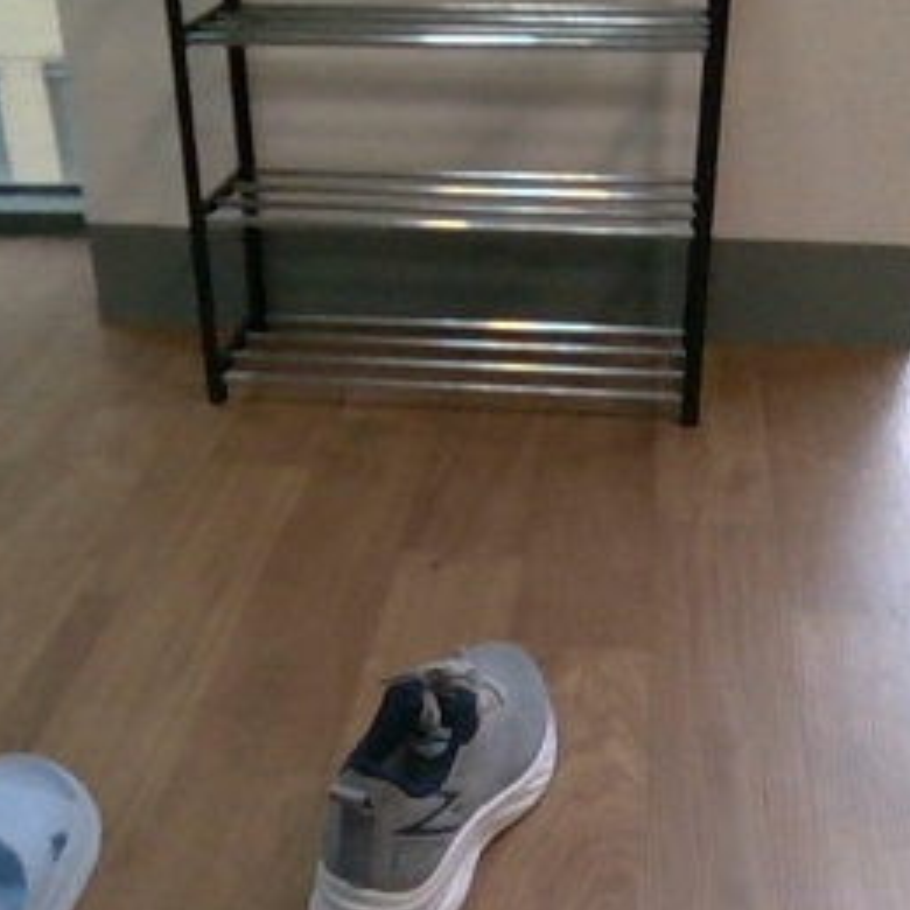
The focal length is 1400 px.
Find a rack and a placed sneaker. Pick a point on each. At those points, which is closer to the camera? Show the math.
Rack: pixel (624, 358), depth ≈ 153.2 cm
Placed sneaker: pixel (453, 757), depth ≈ 79.8 cm
Comparison: 79.8 < 153.2
Answer: placed sneaker
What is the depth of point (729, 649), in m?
1.035
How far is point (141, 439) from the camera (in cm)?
136.9
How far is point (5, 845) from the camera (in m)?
0.770
